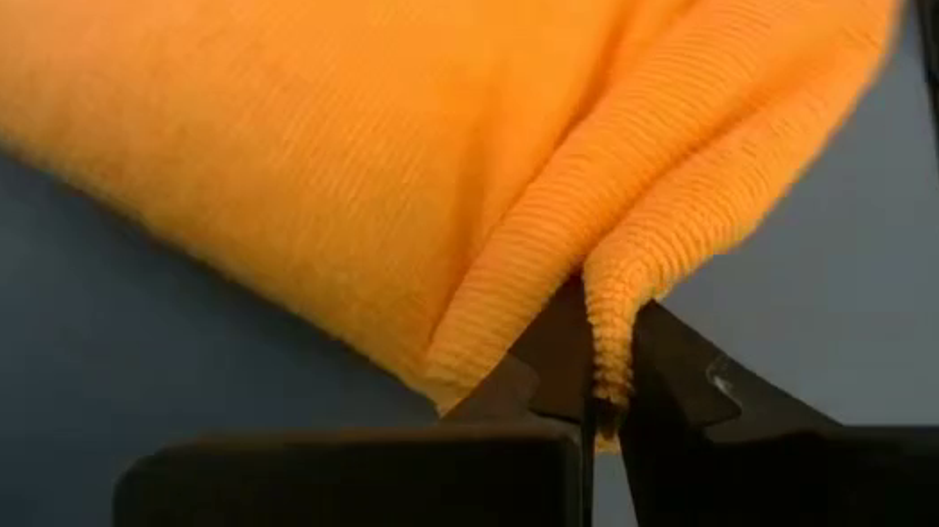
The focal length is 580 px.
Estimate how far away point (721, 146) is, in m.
0.115
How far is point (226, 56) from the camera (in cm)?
9.6
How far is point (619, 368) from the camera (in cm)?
8.5
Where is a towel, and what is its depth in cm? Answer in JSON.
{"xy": [430, 95], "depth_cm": 11.5}
